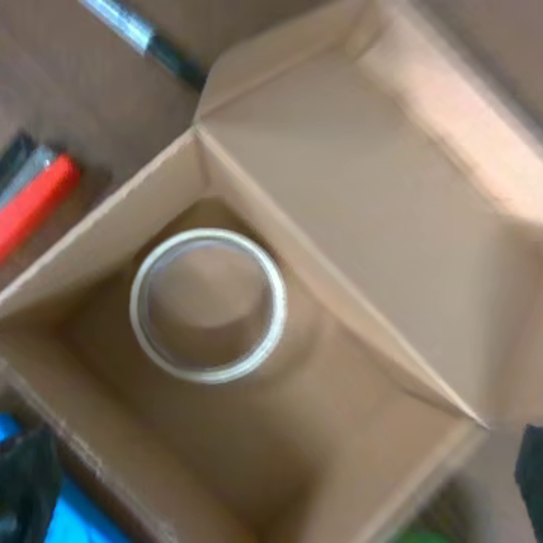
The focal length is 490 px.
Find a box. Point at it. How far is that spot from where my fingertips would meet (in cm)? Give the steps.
Where the fingertips would meet: pixel (291, 449), depth ≈ 9.5 cm
Box: pixel (355, 156), depth ≈ 24.9 cm
Ahead = object depth − fingertip depth = 24.9 − 9.5 = 15.4 cm
Right of the fingertips ≈ 3.2 cm
Down from the fingertips ≈ -9.3 cm
Total distance = √(ahead² + right² + down²) = √(15.4² + 3.2² + (-9.3)²) = 18.3 cm
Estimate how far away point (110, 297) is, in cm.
30.7
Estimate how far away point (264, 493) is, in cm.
30.8
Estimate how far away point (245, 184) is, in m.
0.225
